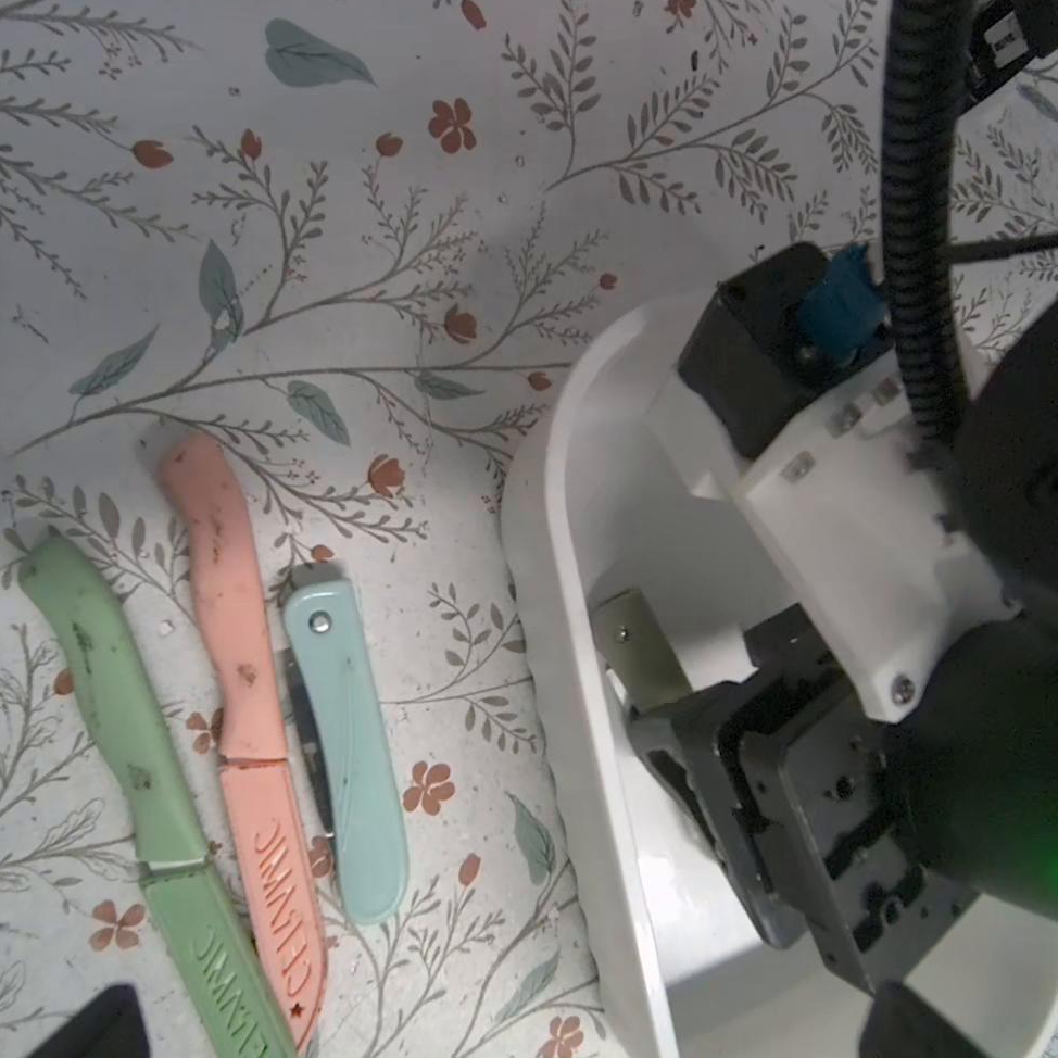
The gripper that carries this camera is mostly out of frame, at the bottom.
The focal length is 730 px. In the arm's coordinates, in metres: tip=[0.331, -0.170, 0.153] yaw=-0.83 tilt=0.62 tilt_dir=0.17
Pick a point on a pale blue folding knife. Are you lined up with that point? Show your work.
Pale blue folding knife: at (345, 743)
Where the gripper would land if it went straight down: (343, 810)
Offset right in the image ≈ 0.001 m
Offset up in the image ≈ 0.018 m
Image right, in the arm's axes = (cos(yaw), sin(yaw)) = (cos(-0.83), sin(-0.83)) = (0.675, -0.738)
Image up, in the arm's axes = (-sin(yaw), cos(yaw)) = (0.738, 0.675)
Move = offset right × image right + offset up × image up = 0.001 × (0.675, -0.738) + 0.018 × (0.738, 0.675) = (0.014, 0.011) m
New position = tip + move = (0.331, -0.170) + (0.014, 0.011) = (0.345, -0.159) m
Distance to move = √(0.014² + 0.011²) = 0.018 m
Lined up (within 0.02 m)? 0.018 < 0.02, so yes
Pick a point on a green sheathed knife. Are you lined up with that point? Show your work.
Green sheathed knife: at (179, 792)
Where the gripper would land if it went straight down: (343, 810)
Offset right in the image ≈ -0.045 m
Offset up in the image ≈ 0.009 m
Image right, in the arm's axes = (cos(yaw), sin(yaw)) = (cos(-0.83), sin(-0.83)) = (0.675, -0.738)
Image up, in the arm's axes = (-sin(yaw), cos(yaw)) = (0.738, 0.675)
Move = offset right × image right + offset up × image up = -0.045 × (0.675, -0.738) + 0.009 × (0.738, 0.675) = (-0.024, 0.039) m
New position = tip + move = (0.331, -0.170) + (-0.024, 0.039) = (0.307, -0.131) m
Distance to move = √((-0.024)² + 0.039²) = 0.046 m
Lined up (within 0.02 m)? 0.046 ≥ 0.02, so no
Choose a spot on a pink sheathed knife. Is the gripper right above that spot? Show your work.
Pink sheathed knife: at (248, 723)
Where the gripper would land if it went straight down: (343, 810)
Offset right in the image ≈ -0.027 m
Offset up in the image ≈ 0.025 m
Image right, in the arm's axes = (cos(yaw), sin(yaw)) = (cos(-0.83), sin(-0.83)) = (0.675, -0.738)
Image up, in the arm's axes = (-sin(yaw), cos(yaw)) = (0.738, 0.675)
Move = offset right × image right + offset up × image up = -0.027 × (0.675, -0.738) + 0.025 × (0.738, 0.675) = (0.000, 0.037) m
New position = tip + move = (0.331, -0.170) + (0.000, 0.037) = (0.331, -0.133) m
Distance to move = √(0.000² + 0.037²) = 0.037 m
Lined up (within 0.02 m)? 0.037 ≥ 0.02, so no
